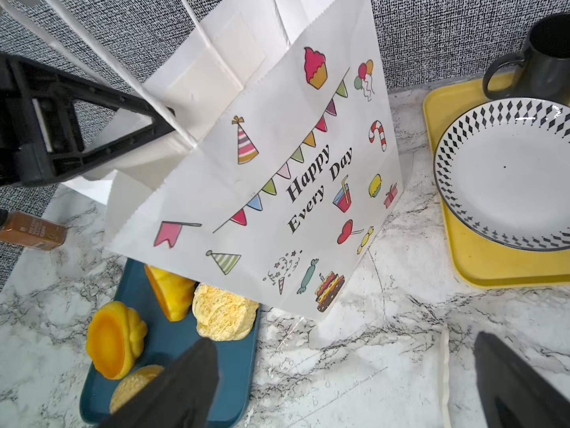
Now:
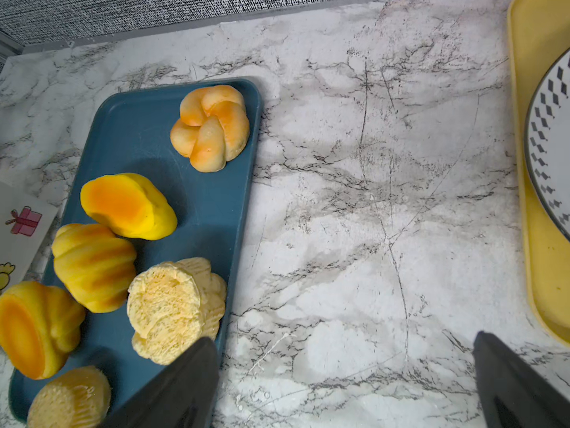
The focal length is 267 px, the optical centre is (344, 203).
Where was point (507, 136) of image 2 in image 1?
[431, 173]
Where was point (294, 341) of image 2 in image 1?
[308, 321]
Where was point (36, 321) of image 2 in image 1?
[122, 327]
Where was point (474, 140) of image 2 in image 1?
[412, 178]
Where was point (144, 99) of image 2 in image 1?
hidden
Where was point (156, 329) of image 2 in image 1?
[215, 316]
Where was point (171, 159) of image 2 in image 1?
hidden
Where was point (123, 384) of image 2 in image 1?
hidden
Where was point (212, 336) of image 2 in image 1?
[251, 322]
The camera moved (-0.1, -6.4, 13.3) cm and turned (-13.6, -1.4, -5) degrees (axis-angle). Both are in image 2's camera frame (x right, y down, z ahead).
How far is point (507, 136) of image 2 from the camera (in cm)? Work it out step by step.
Same point in image 1: (431, 173)
Lens distortion: small
Without the rotation = (431, 173) rotated by (13.6, 1.4, 5) degrees = (449, 114)
Shift in x = 449 - 507 = -58 px
Pixels from centre = 449 - 344 = 105 px
Depth = (focal length * move right - pixels from centre * move ahead) / shift = (267 * (-0.1) - 105 * 13.3) / (-58) = (-26.7 - 1396.5) / (-58) = -1423.2 / (-58) = 24.5 cm
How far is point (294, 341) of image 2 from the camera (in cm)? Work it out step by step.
Same point in image 1: (308, 321)
Lens distortion: small, but non-square pixels can throw off triangulation
Depth by eye: about 24.8 cm
